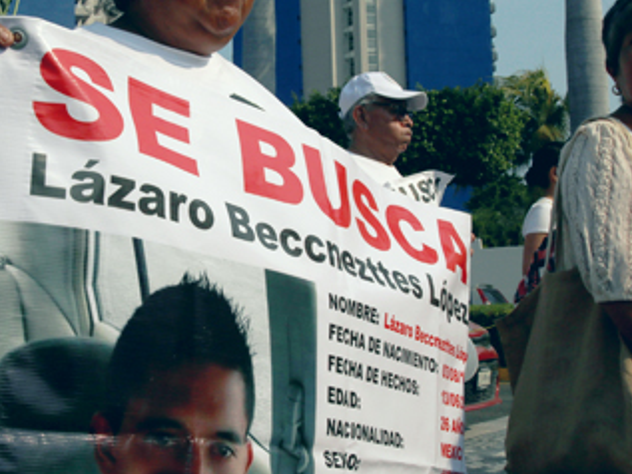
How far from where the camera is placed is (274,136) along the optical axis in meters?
1.94

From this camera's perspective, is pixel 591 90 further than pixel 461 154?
No

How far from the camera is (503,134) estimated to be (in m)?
40.9

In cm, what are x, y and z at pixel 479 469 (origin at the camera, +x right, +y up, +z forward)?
(96, -138, 585)

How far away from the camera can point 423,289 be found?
2.34 metres

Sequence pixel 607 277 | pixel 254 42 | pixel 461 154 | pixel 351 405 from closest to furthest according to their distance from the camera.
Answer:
pixel 351 405
pixel 607 277
pixel 254 42
pixel 461 154

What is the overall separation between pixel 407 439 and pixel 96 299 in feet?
3.21

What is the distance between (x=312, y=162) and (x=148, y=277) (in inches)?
23.7

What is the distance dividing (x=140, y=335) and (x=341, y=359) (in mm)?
534

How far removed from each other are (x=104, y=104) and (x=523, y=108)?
41.5m

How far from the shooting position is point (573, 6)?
34.7ft

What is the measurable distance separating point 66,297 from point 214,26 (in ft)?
2.56

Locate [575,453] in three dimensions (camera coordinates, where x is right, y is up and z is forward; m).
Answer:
(0.62, -0.52, 2.38)

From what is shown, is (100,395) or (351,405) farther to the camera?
(351,405)

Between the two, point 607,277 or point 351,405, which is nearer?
point 351,405

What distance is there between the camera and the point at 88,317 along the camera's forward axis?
4.82 ft

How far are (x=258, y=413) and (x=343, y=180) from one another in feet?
2.09

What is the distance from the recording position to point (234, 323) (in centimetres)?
165

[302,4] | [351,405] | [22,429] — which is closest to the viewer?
[22,429]

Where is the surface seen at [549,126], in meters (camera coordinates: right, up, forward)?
(9.28, 4.45, 39.22)

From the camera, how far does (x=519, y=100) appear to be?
4156cm

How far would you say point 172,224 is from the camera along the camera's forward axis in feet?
5.23

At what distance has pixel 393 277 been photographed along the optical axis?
7.24 ft
